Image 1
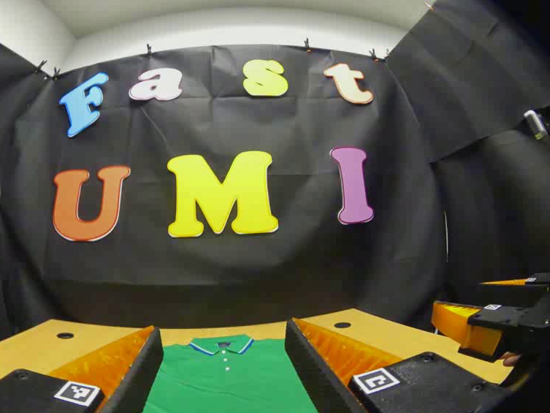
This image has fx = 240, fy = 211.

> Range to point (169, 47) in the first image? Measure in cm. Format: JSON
{"estimate_cm": 71.5}
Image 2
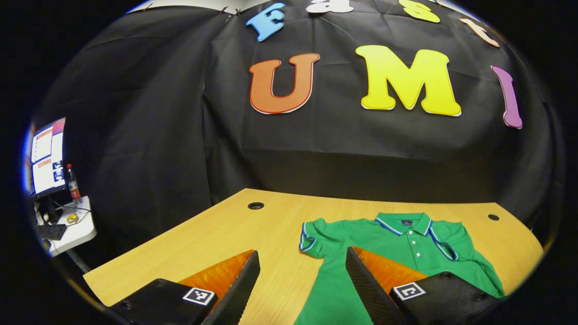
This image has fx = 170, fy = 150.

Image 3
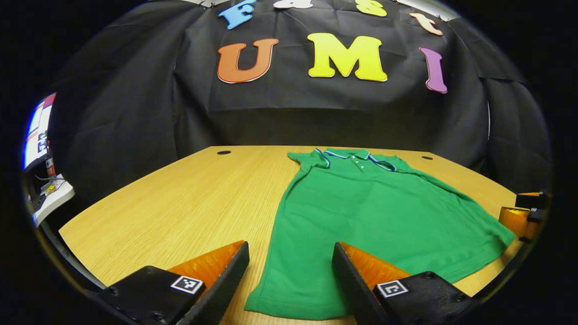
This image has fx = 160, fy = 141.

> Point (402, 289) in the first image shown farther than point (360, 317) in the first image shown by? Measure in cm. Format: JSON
{"estimate_cm": 15.1}
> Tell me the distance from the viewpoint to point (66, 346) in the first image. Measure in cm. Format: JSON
{"estimate_cm": 27.9}
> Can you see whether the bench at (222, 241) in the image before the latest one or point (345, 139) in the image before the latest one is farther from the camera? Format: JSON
{"estimate": "point (345, 139) in the image before the latest one"}
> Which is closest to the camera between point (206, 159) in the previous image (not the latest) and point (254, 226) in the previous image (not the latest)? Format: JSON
{"estimate": "point (254, 226) in the previous image (not the latest)"}
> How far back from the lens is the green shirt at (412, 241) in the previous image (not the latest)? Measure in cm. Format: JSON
{"estimate_cm": 24.7}
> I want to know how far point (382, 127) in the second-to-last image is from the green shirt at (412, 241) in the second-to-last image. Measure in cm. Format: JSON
{"estimate_cm": 37.3}
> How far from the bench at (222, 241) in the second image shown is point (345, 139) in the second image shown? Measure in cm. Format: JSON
{"estimate_cm": 47.7}
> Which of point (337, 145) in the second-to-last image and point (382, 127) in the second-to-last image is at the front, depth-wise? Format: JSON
{"estimate": "point (382, 127) in the second-to-last image"}
